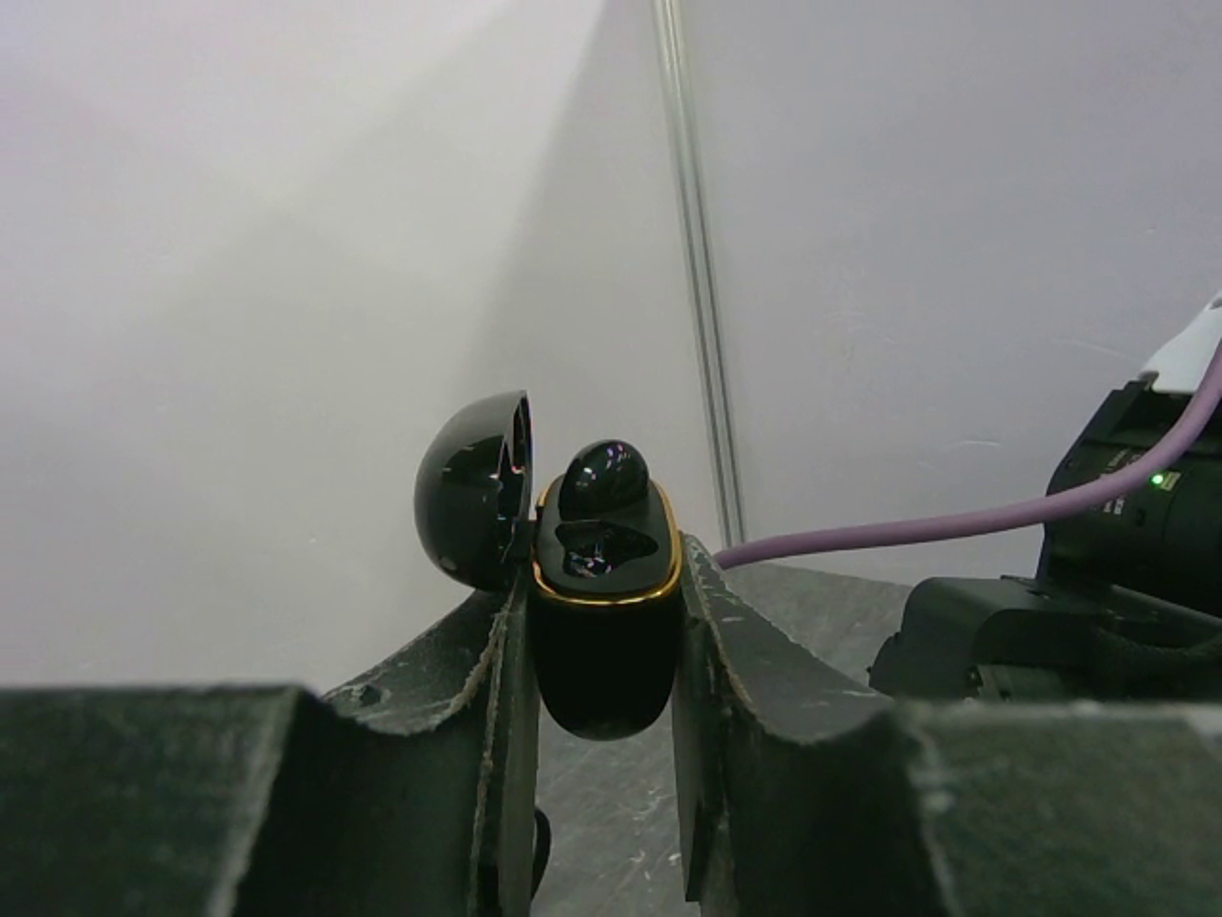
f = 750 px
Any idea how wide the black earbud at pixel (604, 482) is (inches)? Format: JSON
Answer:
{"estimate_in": 0.7}
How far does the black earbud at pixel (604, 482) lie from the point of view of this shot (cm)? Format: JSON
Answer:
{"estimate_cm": 13.8}
